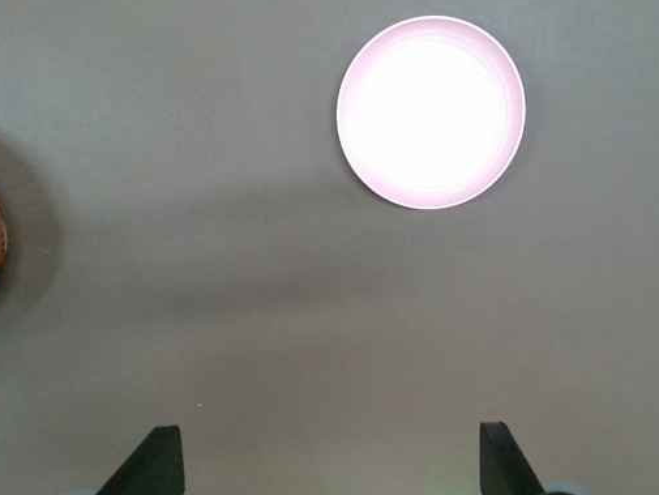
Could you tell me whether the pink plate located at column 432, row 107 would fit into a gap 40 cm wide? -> Yep.
